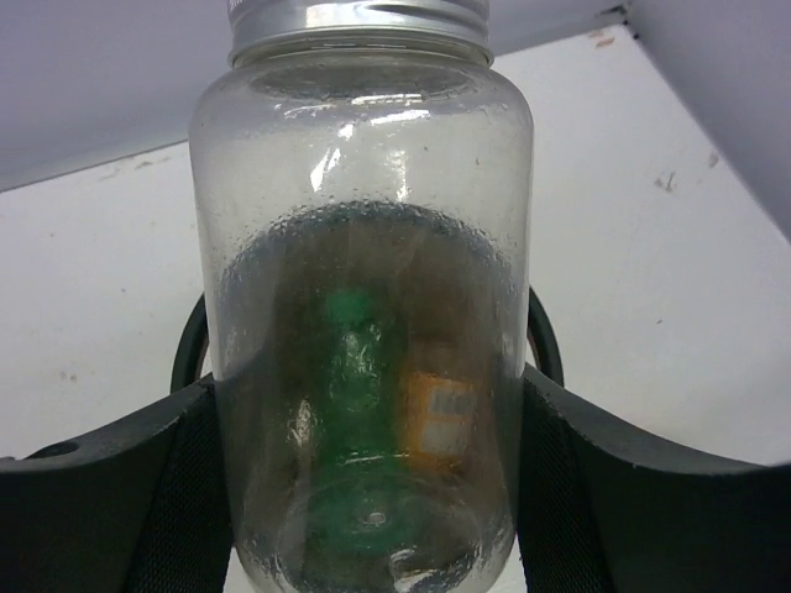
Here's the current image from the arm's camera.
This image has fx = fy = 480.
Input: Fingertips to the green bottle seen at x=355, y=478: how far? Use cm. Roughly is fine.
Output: 4 cm
